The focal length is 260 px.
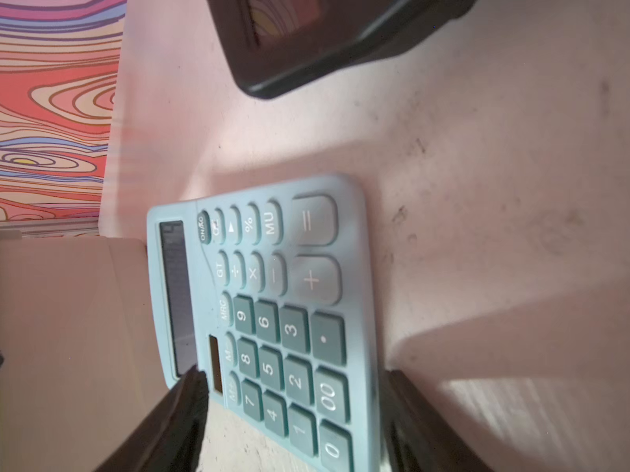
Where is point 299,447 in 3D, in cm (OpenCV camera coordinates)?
(-0.7, 8.3, 11.1)

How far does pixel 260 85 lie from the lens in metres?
0.076

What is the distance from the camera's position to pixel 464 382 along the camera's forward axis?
8.7cm

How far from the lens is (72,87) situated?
0.411 meters

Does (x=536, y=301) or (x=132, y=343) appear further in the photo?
(x=132, y=343)

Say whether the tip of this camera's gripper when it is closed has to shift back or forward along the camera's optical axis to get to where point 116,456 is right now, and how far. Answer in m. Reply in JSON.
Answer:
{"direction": "back", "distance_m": 0.038}

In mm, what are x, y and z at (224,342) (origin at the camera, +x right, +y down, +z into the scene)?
(-49, 53, 138)

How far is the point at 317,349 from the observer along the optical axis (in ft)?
0.327

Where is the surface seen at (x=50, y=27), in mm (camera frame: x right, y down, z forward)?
(-359, -264, 334)

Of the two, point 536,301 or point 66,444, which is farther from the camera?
point 66,444

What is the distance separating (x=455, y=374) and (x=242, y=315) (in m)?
0.089

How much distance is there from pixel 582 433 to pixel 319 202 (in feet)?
0.290

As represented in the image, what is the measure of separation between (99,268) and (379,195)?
326 millimetres

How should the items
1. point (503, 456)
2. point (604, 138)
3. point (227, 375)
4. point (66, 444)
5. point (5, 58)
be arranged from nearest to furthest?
1. point (604, 138)
2. point (503, 456)
3. point (227, 375)
4. point (66, 444)
5. point (5, 58)

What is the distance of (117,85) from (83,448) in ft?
1.434

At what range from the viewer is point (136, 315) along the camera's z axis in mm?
285

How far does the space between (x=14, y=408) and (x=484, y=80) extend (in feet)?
1.131

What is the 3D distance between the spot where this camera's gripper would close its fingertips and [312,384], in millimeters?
11

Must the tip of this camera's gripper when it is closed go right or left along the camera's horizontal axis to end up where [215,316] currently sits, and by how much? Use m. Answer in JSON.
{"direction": "left", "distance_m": 0.050}

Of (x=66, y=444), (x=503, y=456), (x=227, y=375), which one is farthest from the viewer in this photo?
(x=66, y=444)

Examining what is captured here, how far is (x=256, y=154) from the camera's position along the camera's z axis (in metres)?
0.147

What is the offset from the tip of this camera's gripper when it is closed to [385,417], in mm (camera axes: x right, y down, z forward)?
(30, 10, 0)

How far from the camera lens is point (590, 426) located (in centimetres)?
6.8

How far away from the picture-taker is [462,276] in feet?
0.275

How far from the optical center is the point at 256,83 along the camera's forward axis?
0.076 meters

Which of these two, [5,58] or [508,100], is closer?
[508,100]
